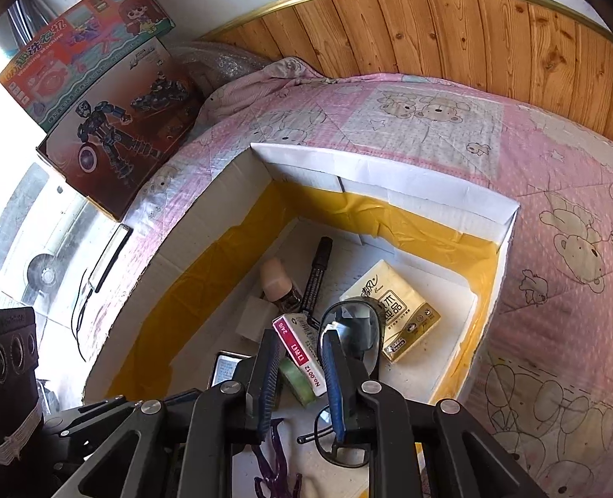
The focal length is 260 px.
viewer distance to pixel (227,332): 27cm
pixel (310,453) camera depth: 17cm
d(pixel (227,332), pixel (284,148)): 20cm
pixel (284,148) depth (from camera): 20cm
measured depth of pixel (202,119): 60cm
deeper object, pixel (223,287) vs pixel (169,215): pixel (169,215)
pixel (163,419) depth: 6cm
